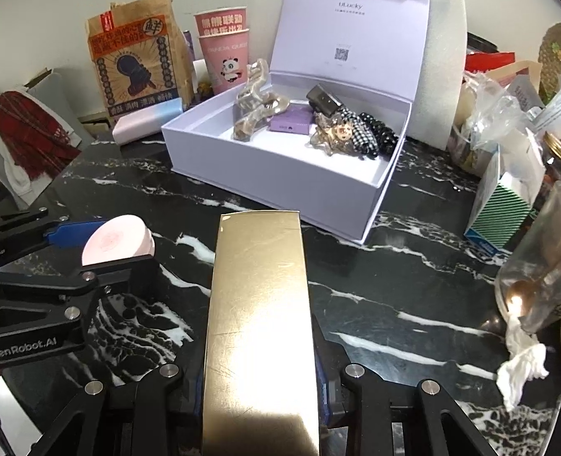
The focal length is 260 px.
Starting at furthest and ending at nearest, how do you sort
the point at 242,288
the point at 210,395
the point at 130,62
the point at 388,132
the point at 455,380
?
the point at 130,62
the point at 388,132
the point at 455,380
the point at 242,288
the point at 210,395

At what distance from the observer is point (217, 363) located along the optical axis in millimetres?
77

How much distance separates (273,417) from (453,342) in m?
0.156

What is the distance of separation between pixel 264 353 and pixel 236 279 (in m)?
0.031

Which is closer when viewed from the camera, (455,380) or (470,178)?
(455,380)

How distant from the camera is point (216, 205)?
0.792 feet

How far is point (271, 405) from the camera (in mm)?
68

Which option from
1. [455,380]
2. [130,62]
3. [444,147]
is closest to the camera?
[455,380]

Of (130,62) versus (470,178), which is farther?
(130,62)

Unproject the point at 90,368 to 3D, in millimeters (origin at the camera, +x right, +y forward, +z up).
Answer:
(-142, 133, -102)

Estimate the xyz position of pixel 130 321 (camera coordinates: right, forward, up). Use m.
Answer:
(-0.113, 0.162, -0.069)

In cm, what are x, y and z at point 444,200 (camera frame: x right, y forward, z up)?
(18.4, 24.7, 3.4)

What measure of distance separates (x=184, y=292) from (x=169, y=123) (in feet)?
0.604

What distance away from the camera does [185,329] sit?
0.160 metres

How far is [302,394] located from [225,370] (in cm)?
2.7

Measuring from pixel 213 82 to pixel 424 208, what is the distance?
0.388m

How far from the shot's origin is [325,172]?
180 mm

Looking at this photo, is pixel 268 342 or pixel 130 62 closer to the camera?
pixel 268 342

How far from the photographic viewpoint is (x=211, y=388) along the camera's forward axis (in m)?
0.071

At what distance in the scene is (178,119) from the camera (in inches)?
10.15

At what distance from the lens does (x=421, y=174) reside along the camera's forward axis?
0.911ft

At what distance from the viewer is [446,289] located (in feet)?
0.580

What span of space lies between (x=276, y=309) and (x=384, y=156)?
26.5 centimetres
